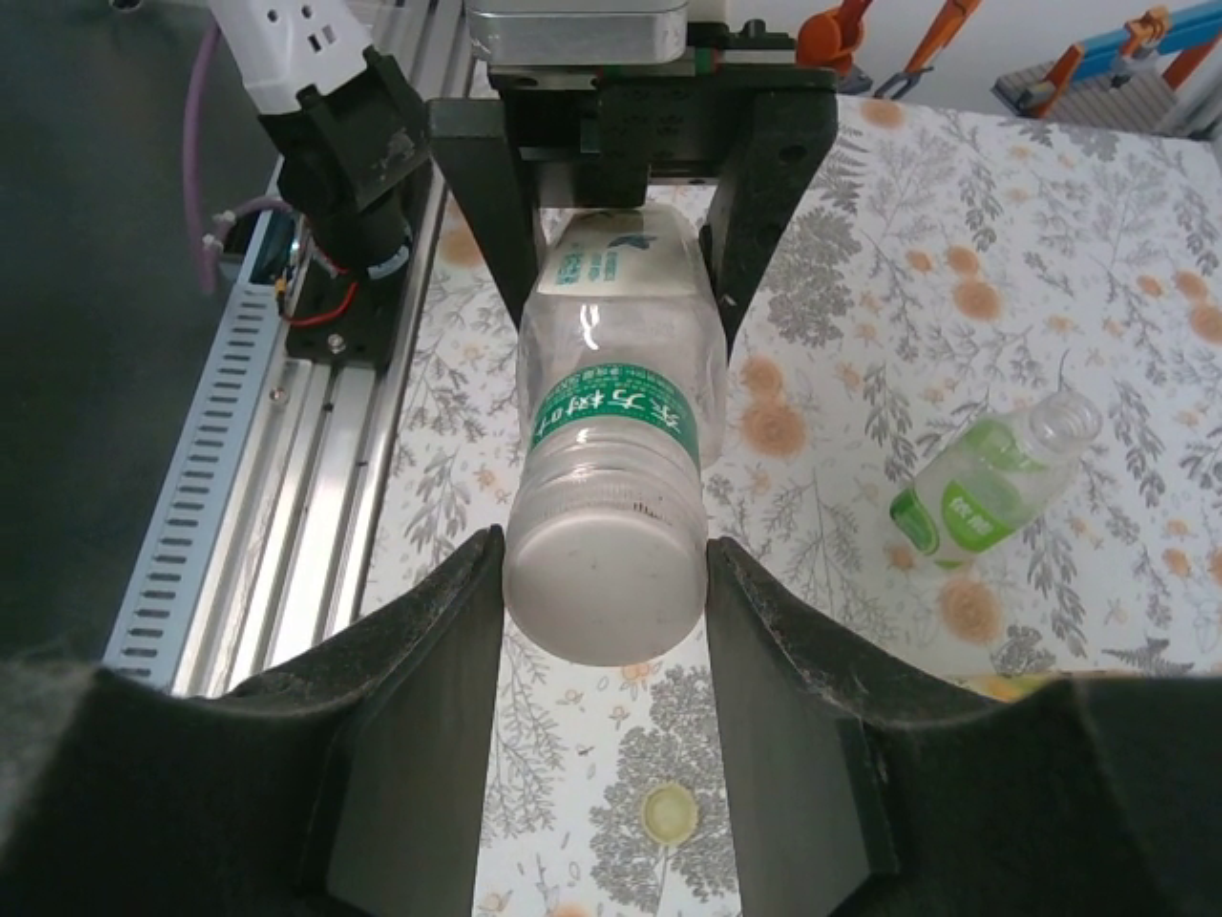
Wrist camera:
The small cap near (669, 810) width (mm)? Just the number.

31

